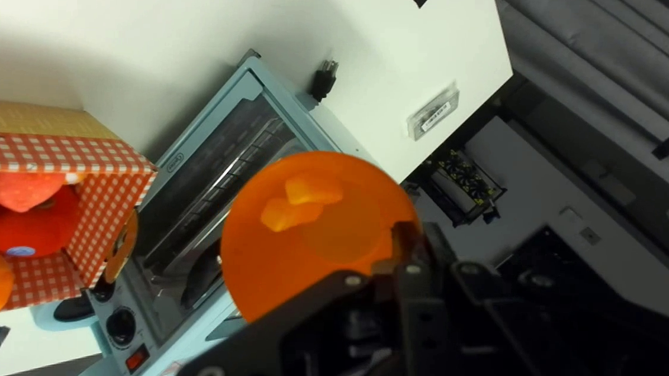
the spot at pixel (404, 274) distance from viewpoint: 0.125 m.
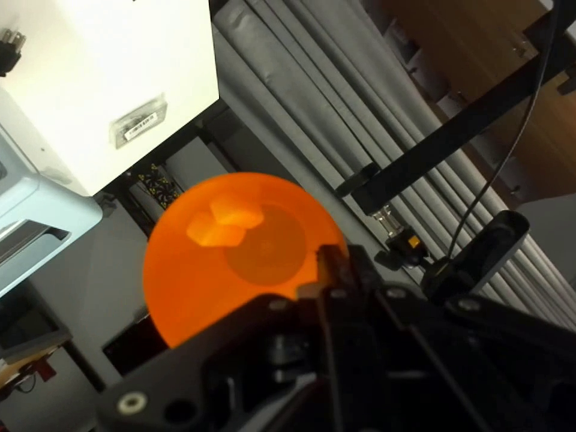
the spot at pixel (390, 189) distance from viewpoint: 0.390 m.
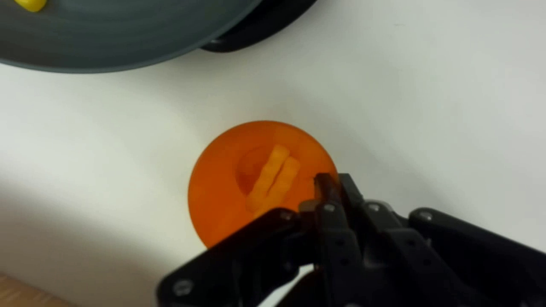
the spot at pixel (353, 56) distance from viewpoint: 0.237 m.
